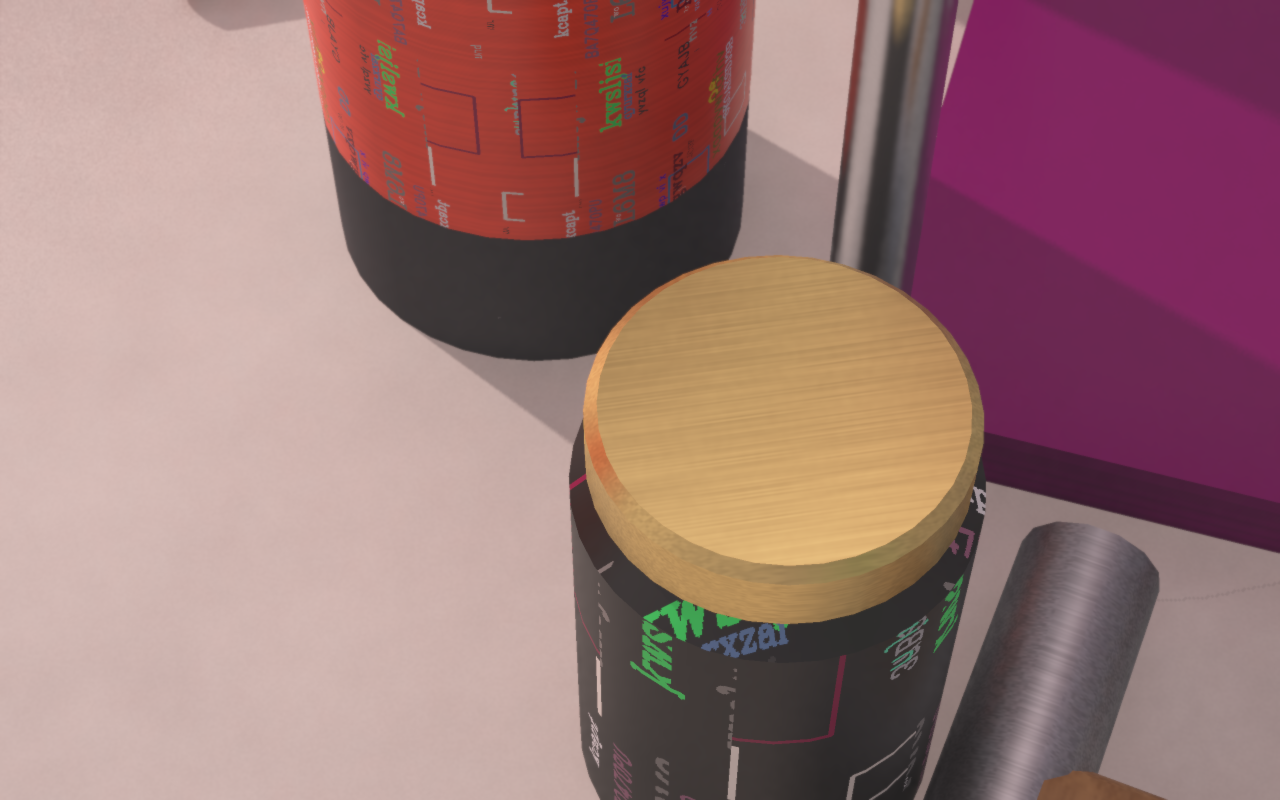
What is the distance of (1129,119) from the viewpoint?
0.487 meters

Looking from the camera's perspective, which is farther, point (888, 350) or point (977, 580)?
point (977, 580)

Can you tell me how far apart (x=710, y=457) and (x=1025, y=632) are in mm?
104

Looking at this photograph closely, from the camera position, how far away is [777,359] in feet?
1.106

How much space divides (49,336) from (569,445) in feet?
0.370

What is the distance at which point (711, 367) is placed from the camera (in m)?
0.336

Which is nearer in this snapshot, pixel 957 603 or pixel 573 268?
pixel 957 603

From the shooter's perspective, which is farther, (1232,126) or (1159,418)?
(1232,126)

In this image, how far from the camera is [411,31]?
39.8 centimetres

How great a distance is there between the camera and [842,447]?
0.328m

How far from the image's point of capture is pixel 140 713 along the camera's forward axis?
42.5 centimetres

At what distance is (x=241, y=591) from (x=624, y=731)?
0.102m

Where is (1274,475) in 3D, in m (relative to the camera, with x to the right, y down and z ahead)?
(0.122, 0.014, 0.435)

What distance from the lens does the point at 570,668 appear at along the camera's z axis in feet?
1.411

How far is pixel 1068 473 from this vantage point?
0.444m

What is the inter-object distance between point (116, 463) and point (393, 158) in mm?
87

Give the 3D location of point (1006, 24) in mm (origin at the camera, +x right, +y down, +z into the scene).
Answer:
(81, -83, 504)

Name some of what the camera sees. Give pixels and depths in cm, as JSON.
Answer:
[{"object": "jar", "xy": [771, 536], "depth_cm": 31.9}]
